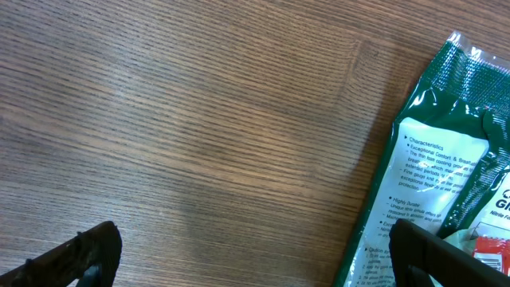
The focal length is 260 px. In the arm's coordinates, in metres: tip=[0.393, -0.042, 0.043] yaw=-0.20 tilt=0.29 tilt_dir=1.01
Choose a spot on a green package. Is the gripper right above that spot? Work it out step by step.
Green package: pixel (443, 168)
Spot straight below the gripper: (244, 186)
Gap right in the picture ≈ 0.110 m
Gap up in the picture ≈ 0.011 m
Picture right, in the arm's axes = (cos(yaw), sin(yaw)) = (cos(-0.20), sin(-0.20)) = (0.980, -0.199)
Picture up, in the arm's axes = (-sin(yaw), cos(yaw)) = (0.199, 0.980)
Move = gap right * picture right + gap up * picture up = 0.110 * (0.980, -0.199) + 0.011 * (0.199, 0.980) = (0.110, -0.011) m
New position = tip + move = (0.393, -0.042) + (0.110, -0.011) = (0.503, -0.053) m
Length of the move = sqrt(0.110^2 + (-0.011)^2) = 0.111 m
Lined up (within 0.02 m)? 0.111 >= 0.02, so no
